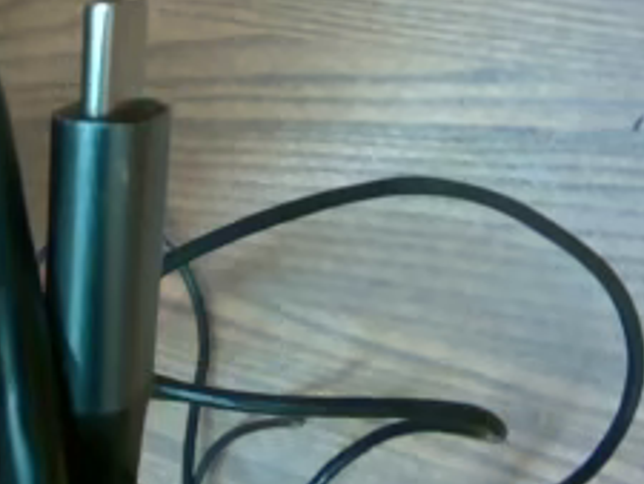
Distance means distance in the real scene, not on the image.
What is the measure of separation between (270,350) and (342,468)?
5.8 cm

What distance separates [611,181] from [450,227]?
65mm

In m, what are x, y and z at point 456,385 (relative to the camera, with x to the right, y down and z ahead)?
(0.053, 0.060, 0.422)

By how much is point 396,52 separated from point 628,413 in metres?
0.175

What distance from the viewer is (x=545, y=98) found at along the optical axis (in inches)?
16.66

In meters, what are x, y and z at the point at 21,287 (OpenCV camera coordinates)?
(-0.024, 0.004, 0.072)

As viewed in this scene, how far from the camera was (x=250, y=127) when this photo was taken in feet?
1.426

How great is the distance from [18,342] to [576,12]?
1.275ft

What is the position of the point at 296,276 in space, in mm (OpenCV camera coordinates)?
(-13, 15, 430)

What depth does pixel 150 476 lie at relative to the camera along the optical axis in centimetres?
43.3

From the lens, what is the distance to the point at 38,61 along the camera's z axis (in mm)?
446

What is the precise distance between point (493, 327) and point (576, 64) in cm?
11.6

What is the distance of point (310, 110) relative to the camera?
432 mm

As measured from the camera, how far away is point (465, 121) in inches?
16.76

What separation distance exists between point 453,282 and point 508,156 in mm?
58

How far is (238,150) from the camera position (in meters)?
0.435

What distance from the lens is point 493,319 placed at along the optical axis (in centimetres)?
42.2

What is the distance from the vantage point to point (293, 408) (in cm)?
42.7
